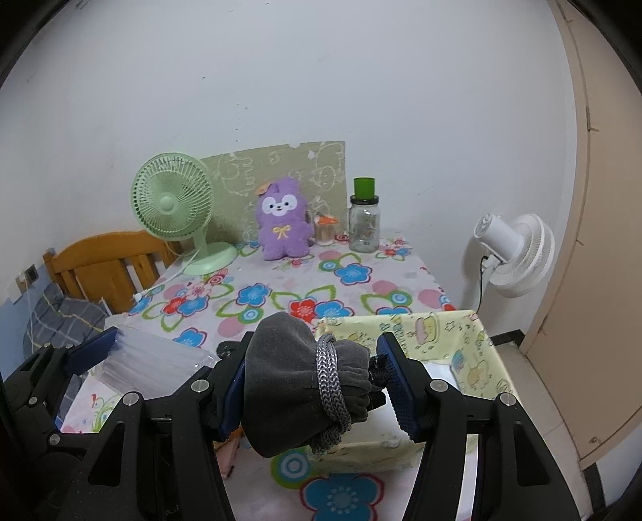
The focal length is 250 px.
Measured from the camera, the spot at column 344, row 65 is 491 mm away.
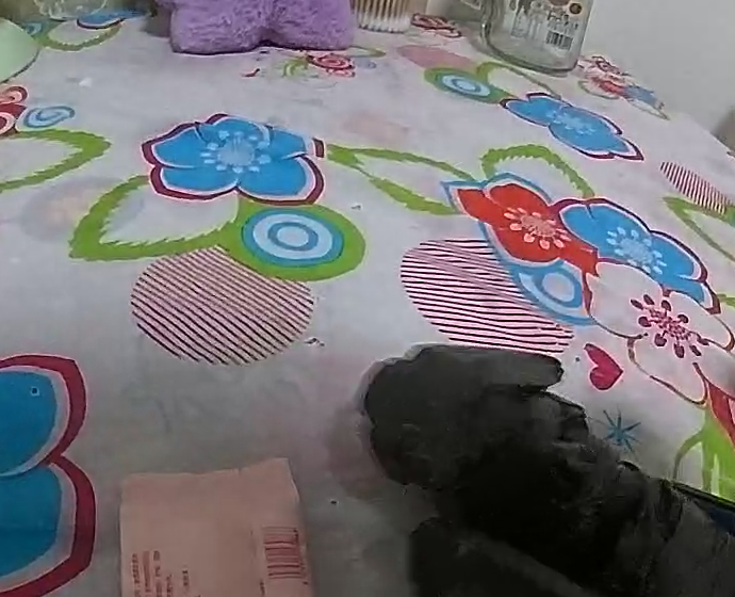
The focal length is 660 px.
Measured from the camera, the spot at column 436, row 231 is 245 mm away.
